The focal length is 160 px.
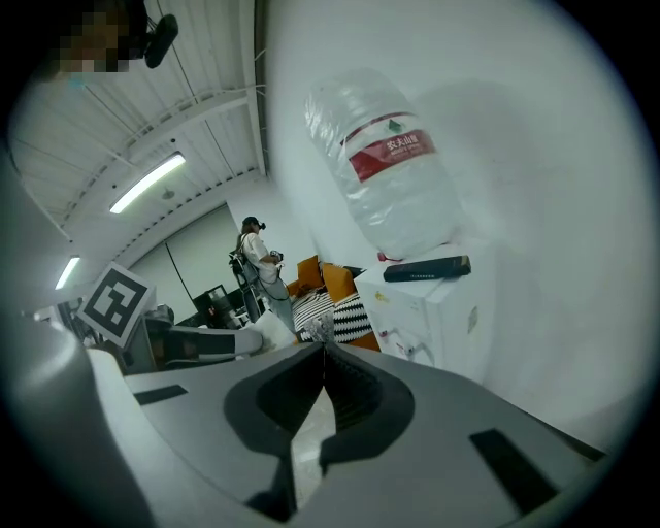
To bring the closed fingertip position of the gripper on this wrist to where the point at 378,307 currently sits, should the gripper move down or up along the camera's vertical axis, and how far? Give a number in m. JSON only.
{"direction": "down", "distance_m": 0.056}

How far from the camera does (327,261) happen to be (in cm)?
203.2

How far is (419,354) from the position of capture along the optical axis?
13.75 inches

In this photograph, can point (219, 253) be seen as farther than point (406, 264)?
Yes

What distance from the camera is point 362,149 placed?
9.91 inches

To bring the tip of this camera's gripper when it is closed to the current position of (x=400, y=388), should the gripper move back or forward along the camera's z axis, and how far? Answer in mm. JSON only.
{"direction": "back", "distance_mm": 56}

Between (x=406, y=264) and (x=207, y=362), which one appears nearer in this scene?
(x=207, y=362)

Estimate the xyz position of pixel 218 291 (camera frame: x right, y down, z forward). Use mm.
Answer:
(-2048, 450, 2560)

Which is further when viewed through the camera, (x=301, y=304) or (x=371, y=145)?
(x=301, y=304)

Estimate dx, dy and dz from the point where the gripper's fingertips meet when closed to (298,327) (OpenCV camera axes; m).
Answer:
(-0.254, 0.492, 1.241)

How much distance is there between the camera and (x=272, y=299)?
67.21 inches

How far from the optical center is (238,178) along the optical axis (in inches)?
102.91

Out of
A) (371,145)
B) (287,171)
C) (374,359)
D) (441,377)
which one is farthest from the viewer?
(287,171)

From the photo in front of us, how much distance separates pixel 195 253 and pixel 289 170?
8.598 feet

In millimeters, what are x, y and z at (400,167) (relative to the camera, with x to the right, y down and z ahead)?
(133, -181, 240)

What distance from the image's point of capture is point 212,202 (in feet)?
8.319

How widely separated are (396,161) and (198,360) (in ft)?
1.290

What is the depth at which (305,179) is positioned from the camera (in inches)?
53.85

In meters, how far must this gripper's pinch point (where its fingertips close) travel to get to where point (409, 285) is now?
0.246

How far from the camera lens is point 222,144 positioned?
5.323 feet

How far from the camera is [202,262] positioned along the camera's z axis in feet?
8.879

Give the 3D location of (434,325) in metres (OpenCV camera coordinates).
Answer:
(0.186, 0.101, 0.230)

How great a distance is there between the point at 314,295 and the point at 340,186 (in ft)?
5.255

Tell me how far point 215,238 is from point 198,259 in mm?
569

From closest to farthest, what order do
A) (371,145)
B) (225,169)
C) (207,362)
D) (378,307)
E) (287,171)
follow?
(207,362), (371,145), (378,307), (287,171), (225,169)

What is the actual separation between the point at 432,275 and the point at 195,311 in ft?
13.332

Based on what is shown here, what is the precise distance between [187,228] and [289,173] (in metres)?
2.622
